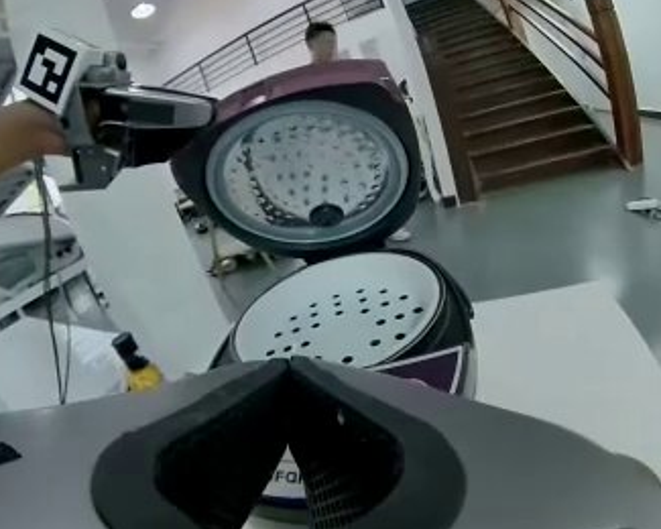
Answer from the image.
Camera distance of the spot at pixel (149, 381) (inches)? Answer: 15.7 inches
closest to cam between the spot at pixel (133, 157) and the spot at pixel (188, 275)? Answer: the spot at pixel (133, 157)
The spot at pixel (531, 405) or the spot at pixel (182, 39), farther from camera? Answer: the spot at pixel (182, 39)
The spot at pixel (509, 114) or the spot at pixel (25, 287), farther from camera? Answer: the spot at pixel (509, 114)
